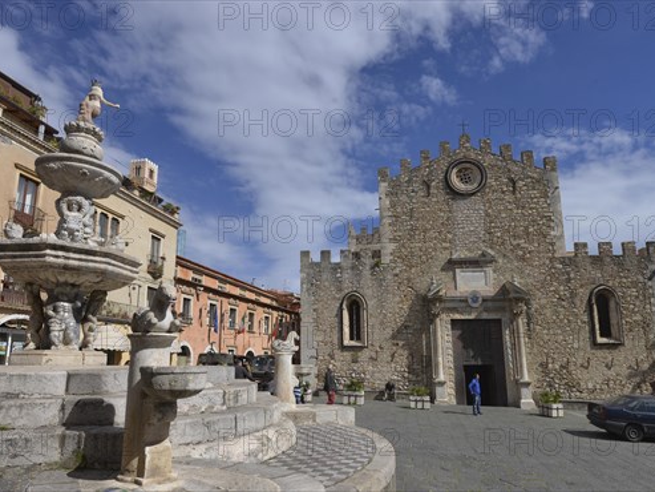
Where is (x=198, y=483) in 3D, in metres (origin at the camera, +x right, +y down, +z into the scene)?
(-1.04, 1.92, 3.73)

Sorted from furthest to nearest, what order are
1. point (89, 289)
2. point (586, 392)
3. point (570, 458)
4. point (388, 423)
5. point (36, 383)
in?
1. point (586, 392)
2. point (388, 423)
3. point (570, 458)
4. point (89, 289)
5. point (36, 383)

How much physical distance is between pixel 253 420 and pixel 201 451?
3.23ft

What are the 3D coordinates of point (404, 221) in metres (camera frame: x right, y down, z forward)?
(3.54, -1.12, 20.58)

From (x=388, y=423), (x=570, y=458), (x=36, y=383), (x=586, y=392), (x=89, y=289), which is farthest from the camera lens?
(x=586, y=392)

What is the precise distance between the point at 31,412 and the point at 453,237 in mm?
17604

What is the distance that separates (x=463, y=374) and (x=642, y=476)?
11.2 metres

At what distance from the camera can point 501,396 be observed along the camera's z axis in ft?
59.8

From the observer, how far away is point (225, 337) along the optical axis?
104ft

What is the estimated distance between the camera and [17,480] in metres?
3.98

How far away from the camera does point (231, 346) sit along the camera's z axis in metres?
32.3

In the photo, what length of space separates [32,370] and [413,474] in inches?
212

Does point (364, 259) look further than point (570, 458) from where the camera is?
Yes

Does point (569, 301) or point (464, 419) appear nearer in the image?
point (464, 419)

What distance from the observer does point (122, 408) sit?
4.89 metres

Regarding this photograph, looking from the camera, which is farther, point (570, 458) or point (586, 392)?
point (586, 392)

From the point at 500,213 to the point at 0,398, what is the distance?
1875 cm

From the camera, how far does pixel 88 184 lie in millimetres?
7166

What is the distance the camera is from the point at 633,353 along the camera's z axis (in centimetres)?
1752

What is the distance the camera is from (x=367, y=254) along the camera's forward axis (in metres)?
20.5

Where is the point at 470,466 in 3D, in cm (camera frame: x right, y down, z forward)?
(247, 377, 769)

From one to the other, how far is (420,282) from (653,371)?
958 centimetres

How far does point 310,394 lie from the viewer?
17611 mm
